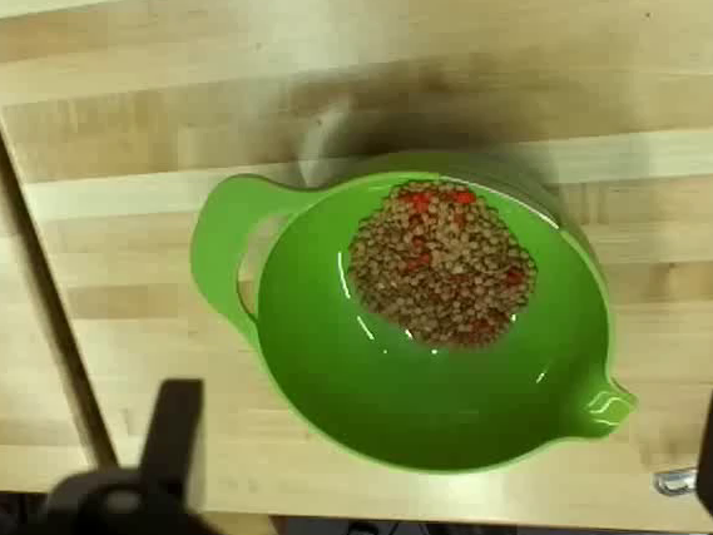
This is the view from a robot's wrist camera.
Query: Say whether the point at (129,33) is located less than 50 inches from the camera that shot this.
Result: Yes.
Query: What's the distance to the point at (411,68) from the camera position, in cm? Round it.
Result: 51
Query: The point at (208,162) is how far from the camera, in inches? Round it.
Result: 22
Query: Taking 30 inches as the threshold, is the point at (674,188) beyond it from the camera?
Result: No.
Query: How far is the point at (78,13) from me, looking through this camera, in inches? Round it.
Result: 21
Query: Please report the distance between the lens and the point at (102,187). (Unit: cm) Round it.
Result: 58
